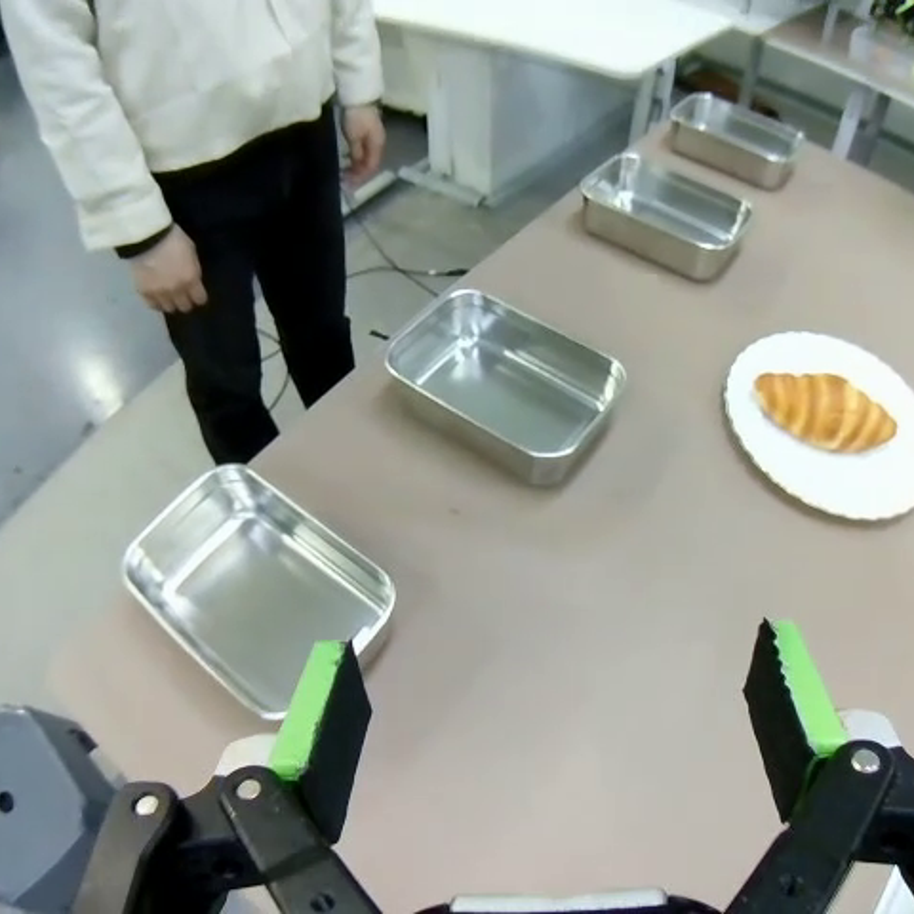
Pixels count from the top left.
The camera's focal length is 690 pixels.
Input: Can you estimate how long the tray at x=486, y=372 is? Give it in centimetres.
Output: 19 cm
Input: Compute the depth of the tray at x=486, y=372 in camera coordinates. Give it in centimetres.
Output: 63 cm
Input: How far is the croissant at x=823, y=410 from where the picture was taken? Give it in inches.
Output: 23 in
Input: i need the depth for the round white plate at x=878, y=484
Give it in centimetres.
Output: 56 cm
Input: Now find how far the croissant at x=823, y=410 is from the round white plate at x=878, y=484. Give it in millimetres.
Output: 86 mm
